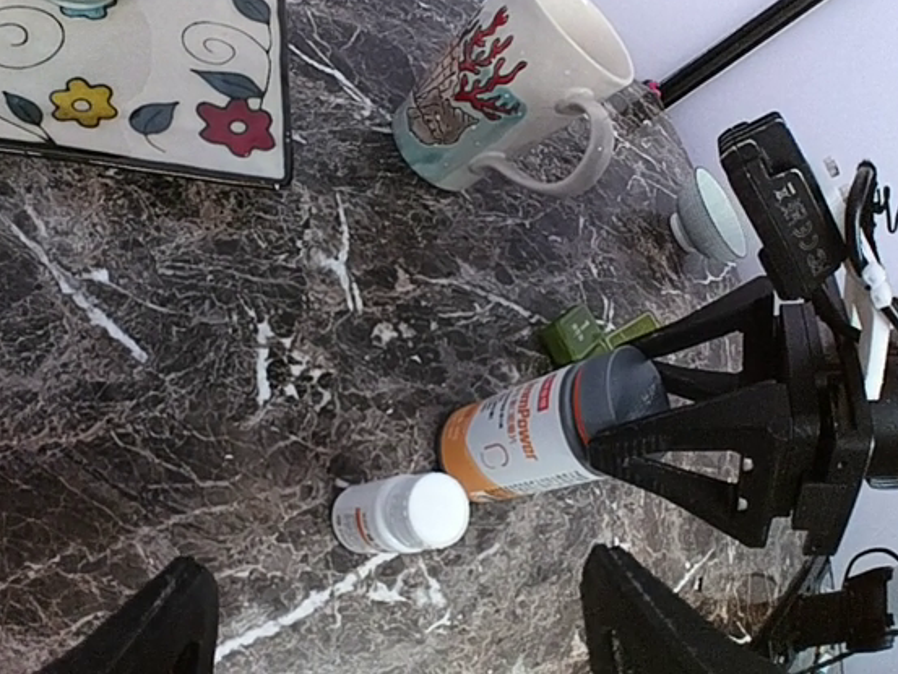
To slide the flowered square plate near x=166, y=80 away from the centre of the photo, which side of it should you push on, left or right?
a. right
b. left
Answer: a.
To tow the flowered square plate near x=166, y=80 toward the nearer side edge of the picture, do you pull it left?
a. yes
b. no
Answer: a.
